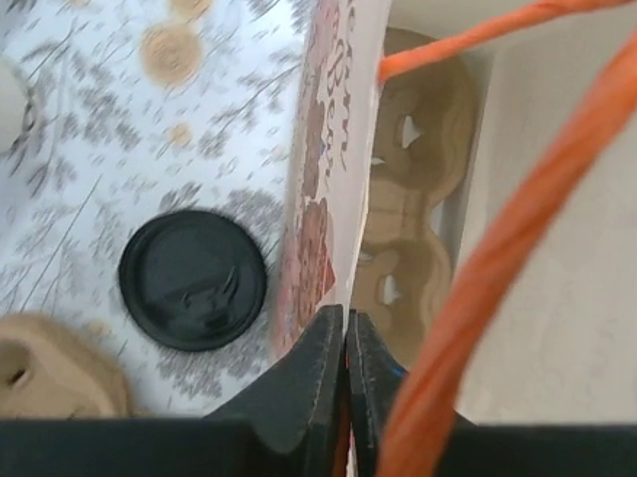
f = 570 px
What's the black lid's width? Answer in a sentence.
Edge to edge, the black lid spans 9.2 centimeters.
